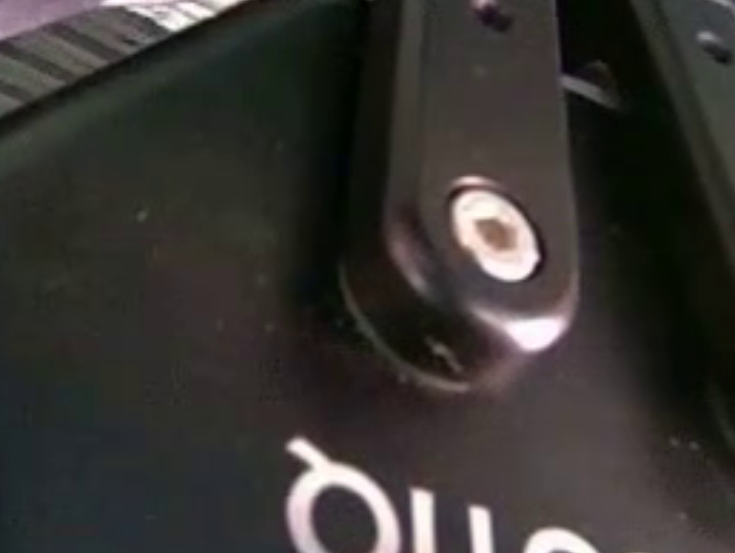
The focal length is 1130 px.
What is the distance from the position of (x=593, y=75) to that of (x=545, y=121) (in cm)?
2.7

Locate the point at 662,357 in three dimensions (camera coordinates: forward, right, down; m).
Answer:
(0.088, 0.022, 0.006)

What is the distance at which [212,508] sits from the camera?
0.064 m

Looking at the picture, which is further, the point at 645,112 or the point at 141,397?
the point at 645,112

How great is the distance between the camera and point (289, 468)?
6.8cm

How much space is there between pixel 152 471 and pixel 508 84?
43mm

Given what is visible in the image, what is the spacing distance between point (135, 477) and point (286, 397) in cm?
1.1

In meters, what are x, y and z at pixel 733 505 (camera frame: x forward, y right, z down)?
(0.082, 0.025, 0.016)

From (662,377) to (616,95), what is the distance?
0.034 metres

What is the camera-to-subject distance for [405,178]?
0.077 meters

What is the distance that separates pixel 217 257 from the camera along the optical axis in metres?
0.074

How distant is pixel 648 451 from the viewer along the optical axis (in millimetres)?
81

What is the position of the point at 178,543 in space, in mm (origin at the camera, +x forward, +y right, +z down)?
(62, -10, 14)

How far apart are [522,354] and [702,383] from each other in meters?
0.019

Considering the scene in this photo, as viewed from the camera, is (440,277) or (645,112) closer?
(440,277)

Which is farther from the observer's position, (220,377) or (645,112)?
(645,112)

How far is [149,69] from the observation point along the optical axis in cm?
8.3

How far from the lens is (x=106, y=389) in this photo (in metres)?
0.065

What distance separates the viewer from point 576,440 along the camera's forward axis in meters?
0.079

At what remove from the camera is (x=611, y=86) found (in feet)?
0.362
